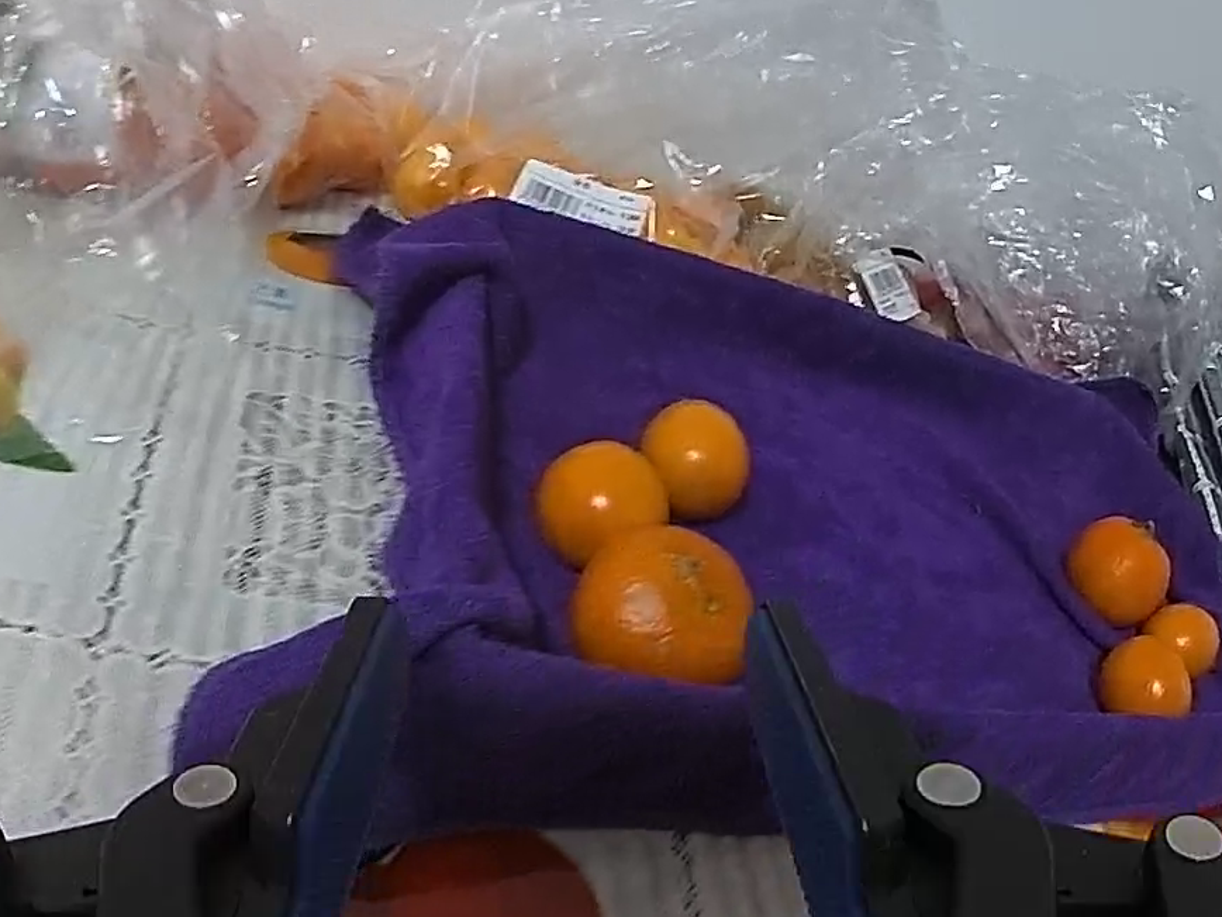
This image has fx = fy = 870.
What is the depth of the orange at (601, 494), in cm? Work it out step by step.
True size: about 3.2 cm
Edges: (538, 527), (652, 468)
Size in the image = sqrt((652 - 538)^2 + (527 - 468)^2) = 128 px
Distance = focal length * true size / size in the image = 870 * 3.2 / 128 = 21.8 cm
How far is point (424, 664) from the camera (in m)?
0.142
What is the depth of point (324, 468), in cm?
22.5
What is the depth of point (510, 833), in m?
0.157
